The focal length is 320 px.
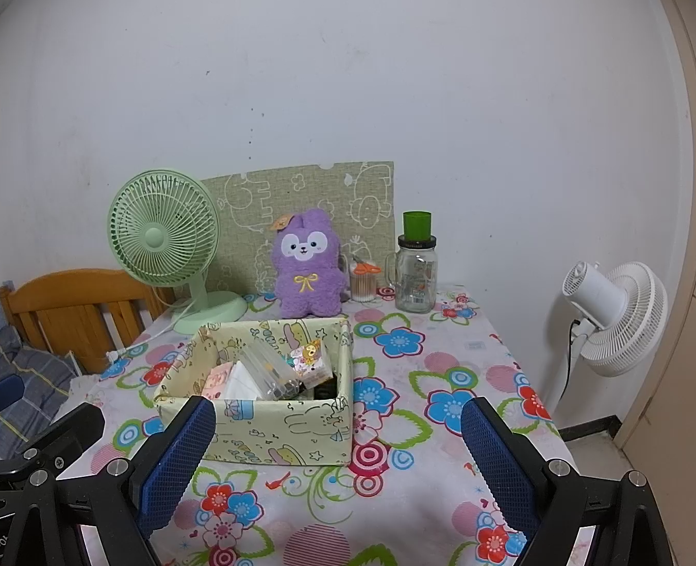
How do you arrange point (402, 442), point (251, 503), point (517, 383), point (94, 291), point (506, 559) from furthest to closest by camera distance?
1. point (94, 291)
2. point (517, 383)
3. point (402, 442)
4. point (251, 503)
5. point (506, 559)

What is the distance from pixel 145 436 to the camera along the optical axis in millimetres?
317

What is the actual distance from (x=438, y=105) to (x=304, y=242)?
411 mm

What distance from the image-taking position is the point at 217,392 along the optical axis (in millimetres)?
328

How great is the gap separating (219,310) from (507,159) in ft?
2.328

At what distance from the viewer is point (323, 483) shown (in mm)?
268

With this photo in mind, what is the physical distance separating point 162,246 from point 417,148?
0.527 meters

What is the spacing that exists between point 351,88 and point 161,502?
696mm

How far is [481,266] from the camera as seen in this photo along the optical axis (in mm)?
708

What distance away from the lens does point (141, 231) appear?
17.46 inches

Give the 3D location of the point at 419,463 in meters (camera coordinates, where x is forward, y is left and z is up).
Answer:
(0.285, -0.077, -0.185)

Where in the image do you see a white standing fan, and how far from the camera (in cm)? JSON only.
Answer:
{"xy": [608, 314], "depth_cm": 53.3}

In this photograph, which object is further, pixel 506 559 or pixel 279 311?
pixel 279 311

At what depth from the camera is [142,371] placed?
0.453 meters

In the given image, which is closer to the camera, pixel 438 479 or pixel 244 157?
pixel 438 479

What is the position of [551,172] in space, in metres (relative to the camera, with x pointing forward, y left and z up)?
(0.619, -0.490, 0.276)

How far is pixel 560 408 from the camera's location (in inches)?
35.29

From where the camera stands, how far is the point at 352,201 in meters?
0.664
